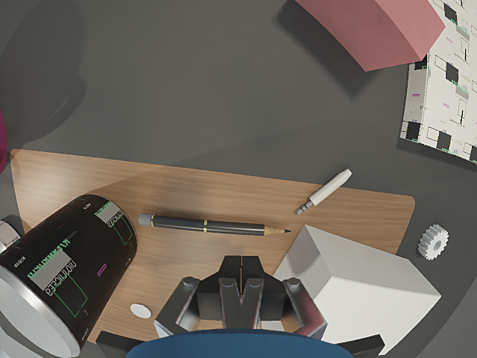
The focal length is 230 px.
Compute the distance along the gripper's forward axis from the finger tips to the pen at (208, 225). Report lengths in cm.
5.7
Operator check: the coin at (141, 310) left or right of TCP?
left
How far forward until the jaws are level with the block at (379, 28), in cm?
1.9
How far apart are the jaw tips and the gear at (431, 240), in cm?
20.1
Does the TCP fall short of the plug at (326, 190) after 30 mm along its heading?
yes
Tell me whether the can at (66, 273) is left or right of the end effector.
left
